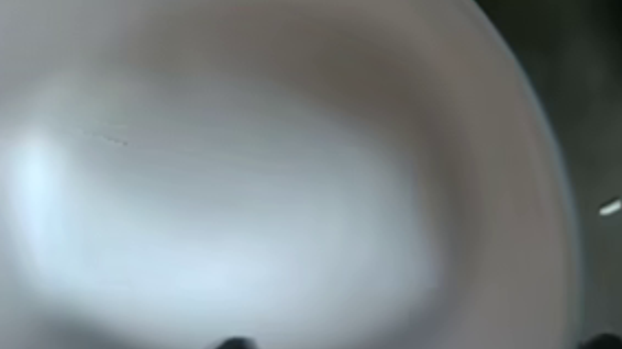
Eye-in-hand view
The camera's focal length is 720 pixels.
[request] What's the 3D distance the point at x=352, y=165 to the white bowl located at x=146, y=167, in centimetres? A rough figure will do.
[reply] ~5 cm.
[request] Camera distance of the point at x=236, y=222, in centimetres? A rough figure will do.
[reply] ~17 cm.
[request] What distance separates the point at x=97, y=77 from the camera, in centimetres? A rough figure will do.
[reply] ~16 cm.
